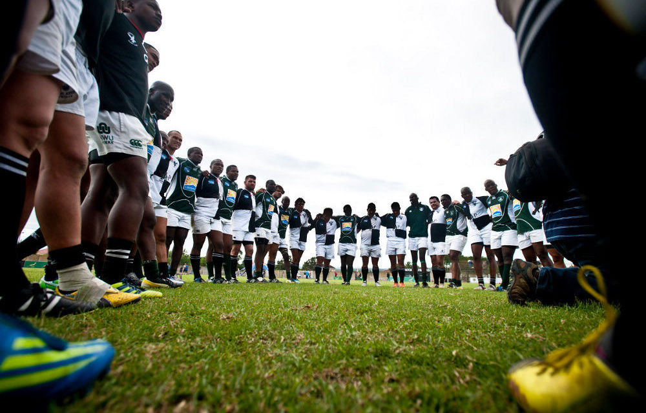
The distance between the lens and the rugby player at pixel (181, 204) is 4.55 m.
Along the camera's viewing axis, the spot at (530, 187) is 1.61 m out.
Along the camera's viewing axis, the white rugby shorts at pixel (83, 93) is 1.45 m out.
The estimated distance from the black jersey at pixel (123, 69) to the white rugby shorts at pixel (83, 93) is 0.47 m.
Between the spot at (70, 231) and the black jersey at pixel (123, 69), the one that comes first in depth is the spot at (70, 231).
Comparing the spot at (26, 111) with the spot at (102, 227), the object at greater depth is the spot at (102, 227).
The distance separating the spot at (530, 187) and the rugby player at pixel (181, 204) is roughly 4.09 m.
